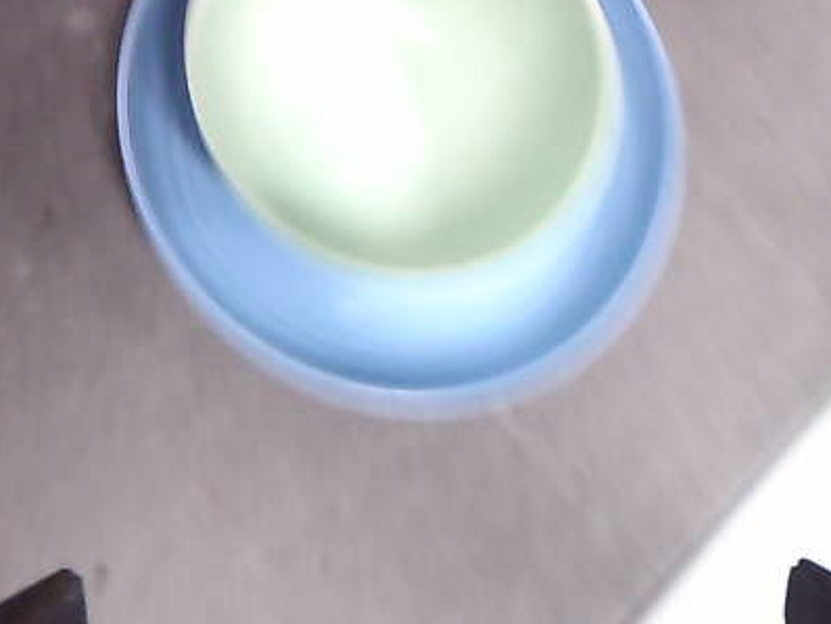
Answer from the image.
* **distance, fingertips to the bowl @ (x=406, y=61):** 27.5 cm.
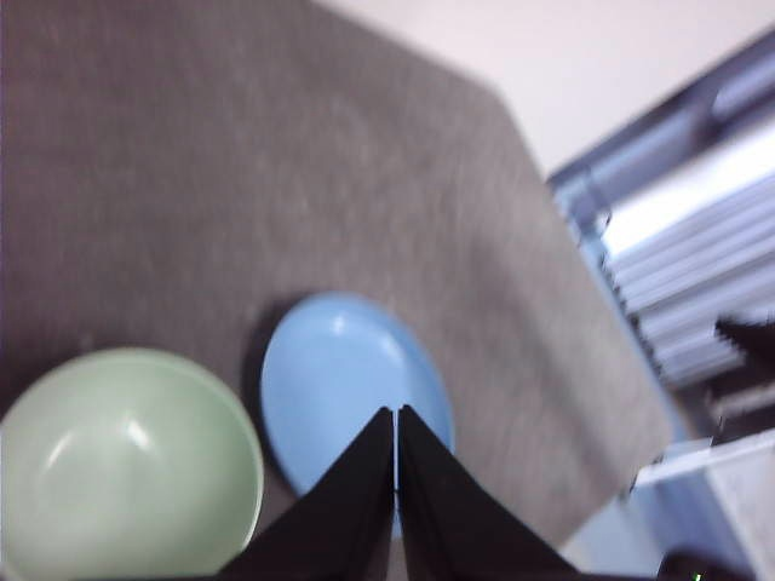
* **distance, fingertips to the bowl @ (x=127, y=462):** 27.2 cm.
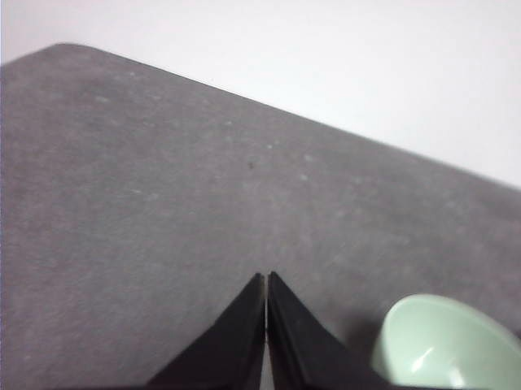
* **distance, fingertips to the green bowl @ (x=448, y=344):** 23.0 cm.
